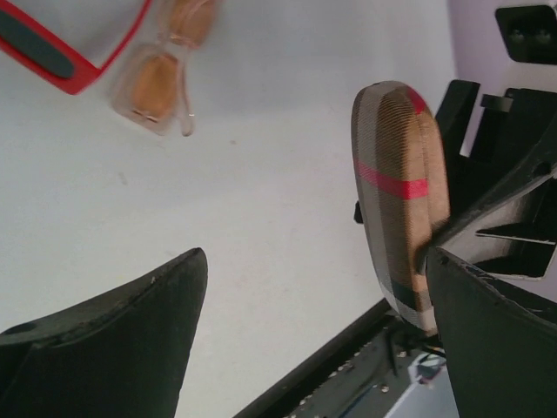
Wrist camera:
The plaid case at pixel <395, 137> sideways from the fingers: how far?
right by 3.6 cm
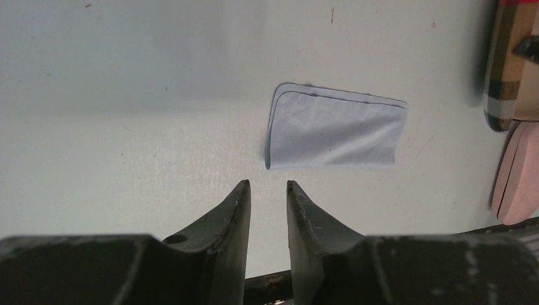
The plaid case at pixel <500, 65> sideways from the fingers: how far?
right by 19.9 cm
